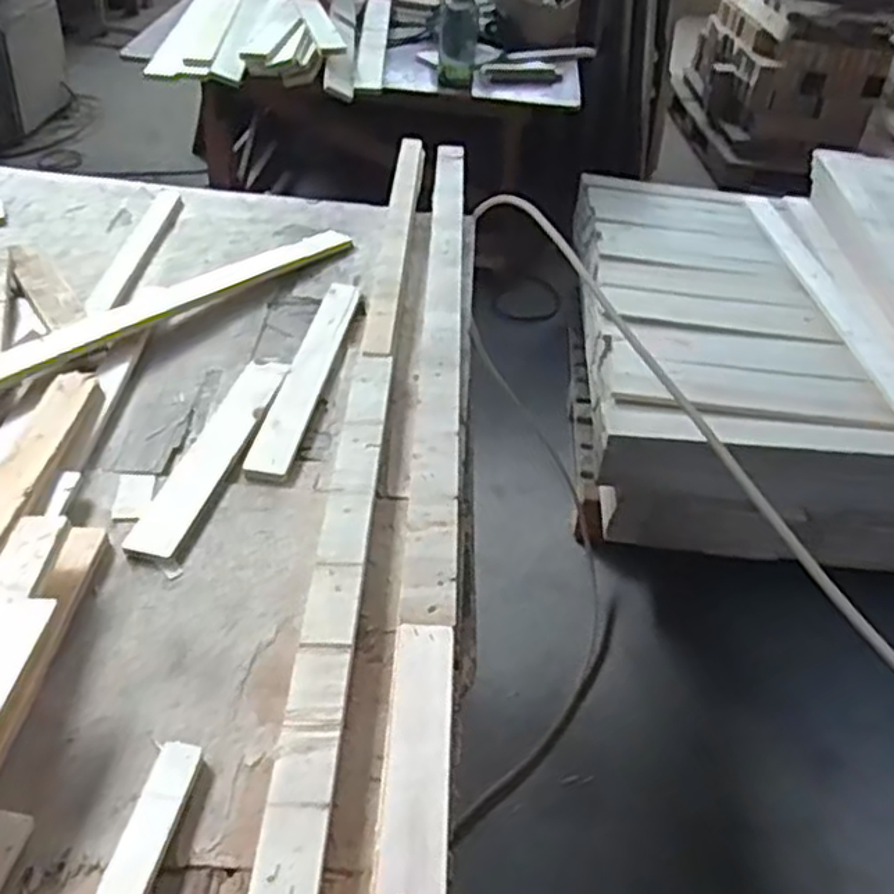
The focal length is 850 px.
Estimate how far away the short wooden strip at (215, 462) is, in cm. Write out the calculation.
Opposite edges: (277, 362), (143, 558)
Actual span ≈ 29.3 cm
Span in pixels = √((277 − 143)² + (558 − 362)²) = 237 px
Distance = focal length × actual span ÷ span in pixels = 850 × 29.3 ÷ 237 = 105.1 cm
